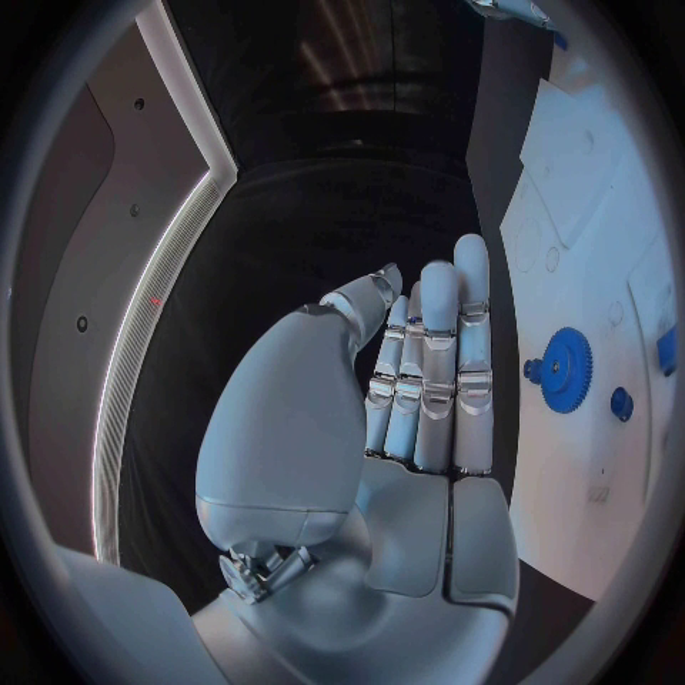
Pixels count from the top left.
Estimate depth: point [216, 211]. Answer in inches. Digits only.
42.2
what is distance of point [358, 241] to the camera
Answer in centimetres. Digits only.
72.5
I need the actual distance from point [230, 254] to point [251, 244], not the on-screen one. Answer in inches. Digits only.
5.7
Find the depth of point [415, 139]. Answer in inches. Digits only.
29.5
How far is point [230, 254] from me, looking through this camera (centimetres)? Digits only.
89.0
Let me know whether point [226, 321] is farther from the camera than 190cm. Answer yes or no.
no
